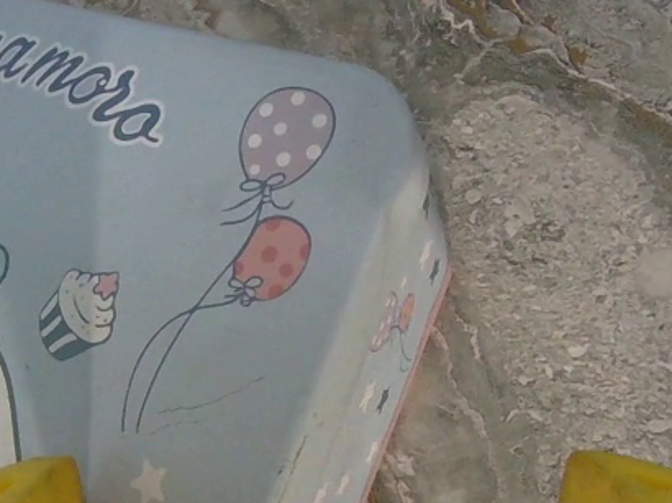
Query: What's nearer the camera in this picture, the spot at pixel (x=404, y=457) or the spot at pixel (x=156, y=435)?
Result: spot at pixel (x=156, y=435)
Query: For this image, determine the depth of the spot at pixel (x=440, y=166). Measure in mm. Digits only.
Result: 172
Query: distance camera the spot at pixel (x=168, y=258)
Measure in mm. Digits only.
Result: 97
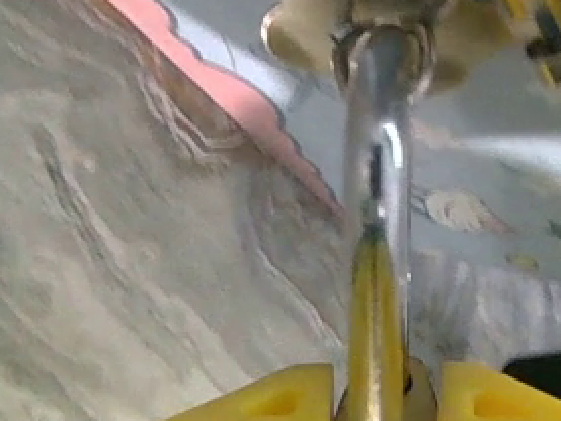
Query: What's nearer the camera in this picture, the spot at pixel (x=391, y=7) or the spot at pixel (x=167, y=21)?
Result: spot at pixel (x=391, y=7)
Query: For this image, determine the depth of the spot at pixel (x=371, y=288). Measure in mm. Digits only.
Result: 72
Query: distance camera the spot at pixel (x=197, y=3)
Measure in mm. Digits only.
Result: 95
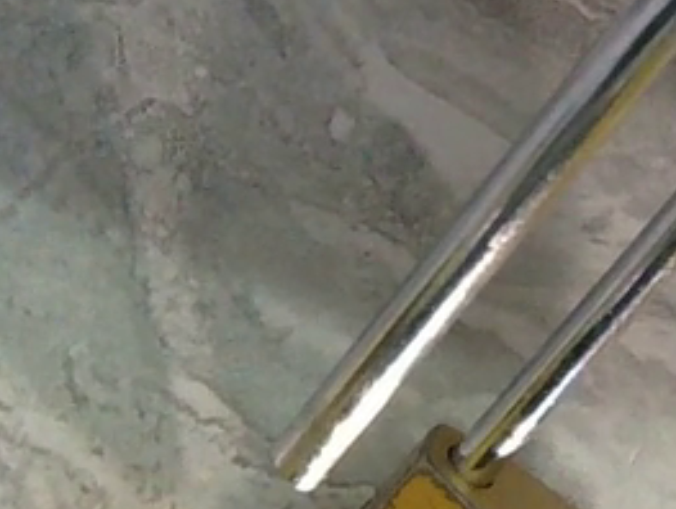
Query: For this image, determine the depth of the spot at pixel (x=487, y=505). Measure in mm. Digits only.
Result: 84
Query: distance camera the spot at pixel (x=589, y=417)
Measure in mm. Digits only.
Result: 100
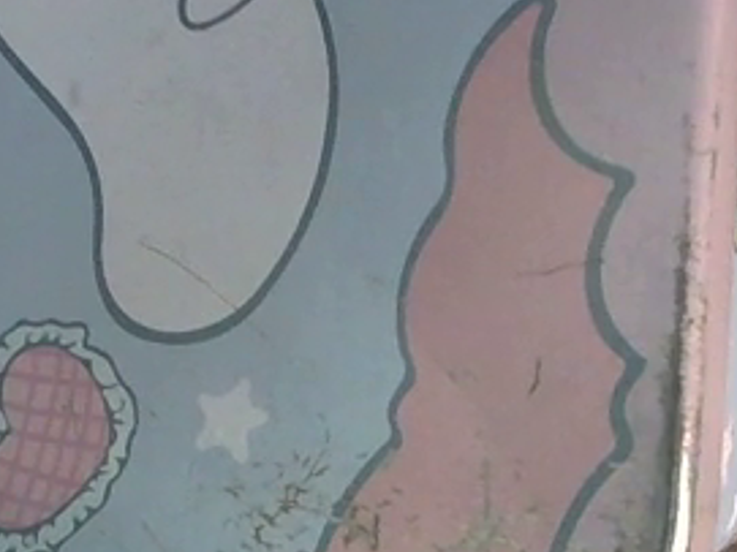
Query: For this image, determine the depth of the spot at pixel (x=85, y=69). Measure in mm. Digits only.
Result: 90
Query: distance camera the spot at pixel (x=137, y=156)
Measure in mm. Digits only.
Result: 87
